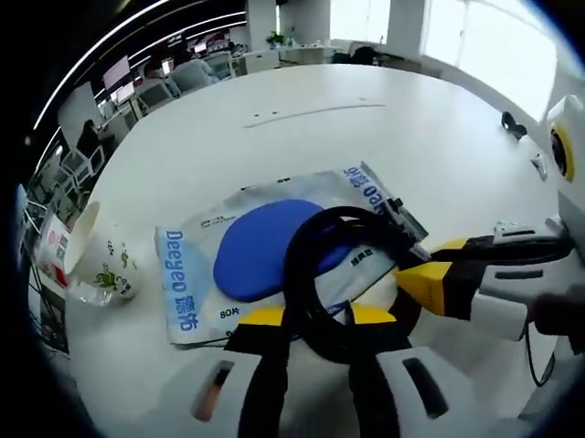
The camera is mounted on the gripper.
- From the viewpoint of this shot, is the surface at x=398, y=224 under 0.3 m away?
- Yes
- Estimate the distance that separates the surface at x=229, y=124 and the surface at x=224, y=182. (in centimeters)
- Approximately 16.7 cm
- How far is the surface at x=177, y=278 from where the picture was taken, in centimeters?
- Approximately 12.4 cm
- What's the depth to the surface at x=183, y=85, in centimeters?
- Approximately 126.5 cm
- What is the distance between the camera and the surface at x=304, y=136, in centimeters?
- Approximately 25.2 cm
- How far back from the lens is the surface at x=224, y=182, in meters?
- Approximately 0.202 m
